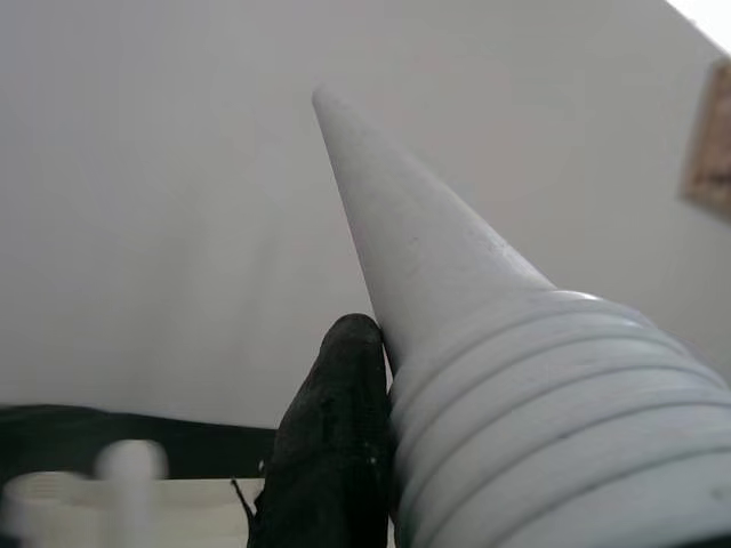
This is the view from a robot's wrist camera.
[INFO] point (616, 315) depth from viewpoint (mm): 79
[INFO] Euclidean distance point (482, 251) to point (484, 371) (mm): 22
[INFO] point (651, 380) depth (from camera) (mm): 67
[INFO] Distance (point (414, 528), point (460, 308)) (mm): 33
